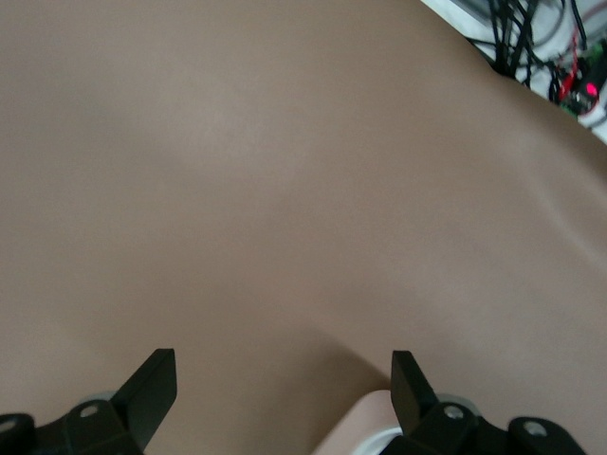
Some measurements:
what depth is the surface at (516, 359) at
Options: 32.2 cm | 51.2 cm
51.2 cm
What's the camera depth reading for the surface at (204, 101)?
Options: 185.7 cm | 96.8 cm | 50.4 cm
50.4 cm
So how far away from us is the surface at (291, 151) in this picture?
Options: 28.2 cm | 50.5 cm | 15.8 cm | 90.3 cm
50.5 cm
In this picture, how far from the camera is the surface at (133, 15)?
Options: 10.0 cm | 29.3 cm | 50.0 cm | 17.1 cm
50.0 cm
